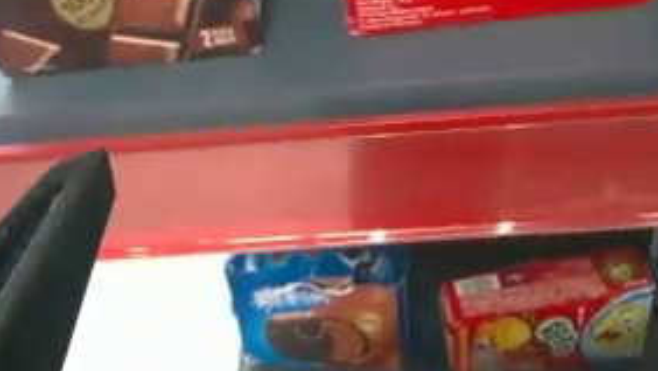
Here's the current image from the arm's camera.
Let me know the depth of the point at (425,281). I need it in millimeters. Maybe 569 millimetres.
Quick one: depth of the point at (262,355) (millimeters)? Approximately 593 millimetres.
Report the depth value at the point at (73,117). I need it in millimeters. Around 236 millimetres.
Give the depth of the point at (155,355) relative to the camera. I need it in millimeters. Its depth is about 1135 millimetres.
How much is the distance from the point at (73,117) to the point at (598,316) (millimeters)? ~407 millimetres
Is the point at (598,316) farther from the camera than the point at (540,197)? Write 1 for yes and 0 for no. 1
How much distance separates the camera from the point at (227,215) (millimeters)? The camera is 235 millimetres from the point at (227,215).
